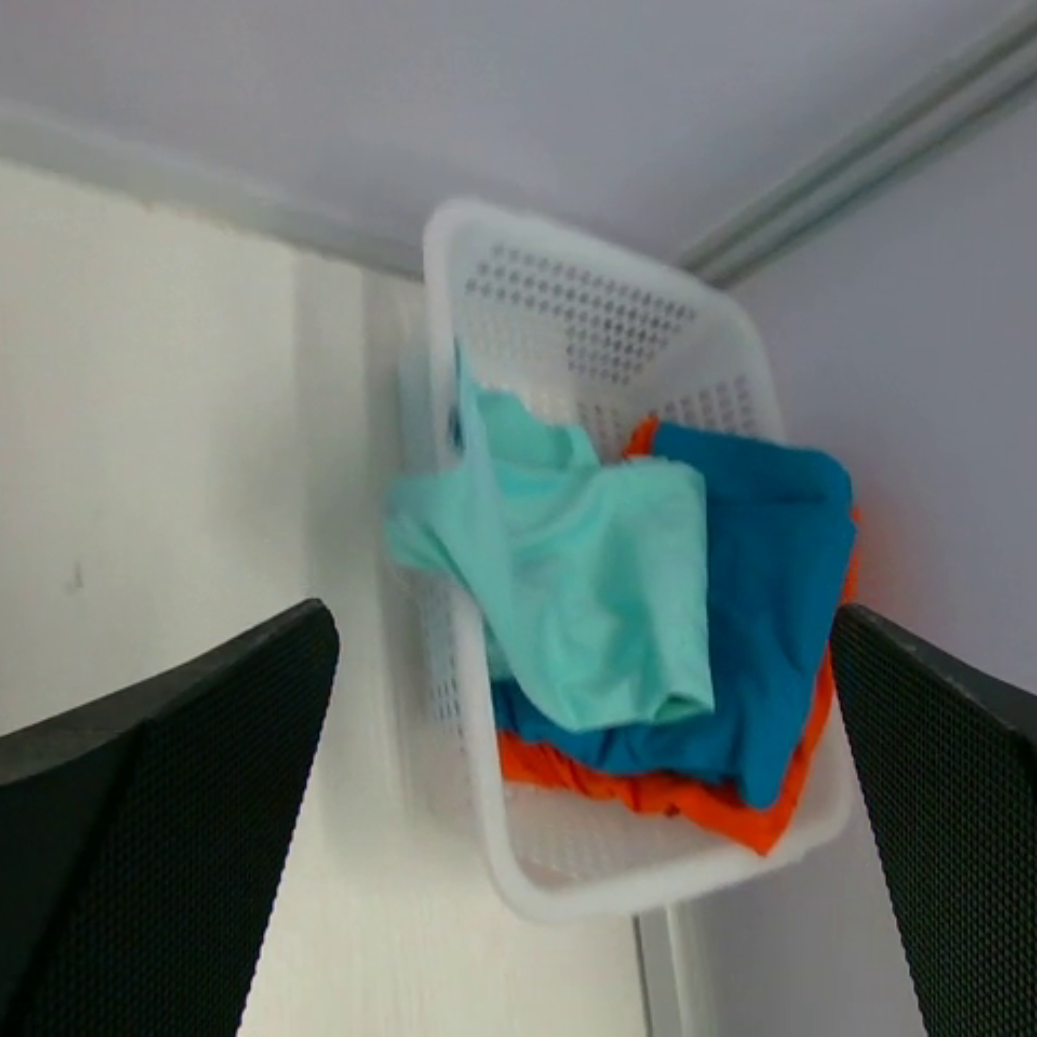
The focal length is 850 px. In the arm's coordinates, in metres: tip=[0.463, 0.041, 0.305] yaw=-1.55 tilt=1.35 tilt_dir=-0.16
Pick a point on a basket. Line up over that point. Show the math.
Basket: pixel (605, 340)
Spot straight below the gripper: (171, 771)
Gap right in the image ≈ 0.207 m
Gap up in the image ≈ 0.289 m
Image right, in the arm's axes = (cos(yaw), sin(yaw)) = (cos(-1.55), sin(-1.55)) = (0.021, -1.000)
Image up, in the arm's axes = (-sin(yaw), cos(yaw)) = (1.000, 0.021)
Move = gap right * image right + gap up * image up = 0.207 * (0.021, -1.000) + 0.289 * (1.000, 0.021) = (0.293, -0.201) m
New position = tip + move = (0.463, 0.041) + (0.293, -0.201) = (0.756, -0.160) m
Distance to move = sqrt(0.293^2 + (-0.201)^2) = 0.355 m
Lined up before moving (within 0.02 m)? 0.355 >= 0.02, so no
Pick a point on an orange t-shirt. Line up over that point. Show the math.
Orange t-shirt: pixel (668, 793)
Spot straight below the gripper: (171, 771)
Gap right in the image ≈ 0.223 m
Gap up in the image ≈ -0.001 m
Image right, in the arm's axes = (cos(yaw), sin(yaw)) = (cos(-1.55), sin(-1.55)) = (0.021, -1.000)
Image up, in the arm's axes = (-sin(yaw), cos(yaw)) = (1.000, 0.021)
Move = gap right * image right + gap up * image up = 0.223 * (0.021, -1.000) + (-0.001) * (1.000, 0.021) = (0.004, -0.223) m
New position = tip + move = (0.463, 0.041) + (0.004, -0.223) = (0.467, -0.182) m
Distance to move = sqrt(0.004^2 + (-0.223)^2) = 0.223 m
Lined up before moving (within 0.02 m)? 0.223 >= 0.02, so no
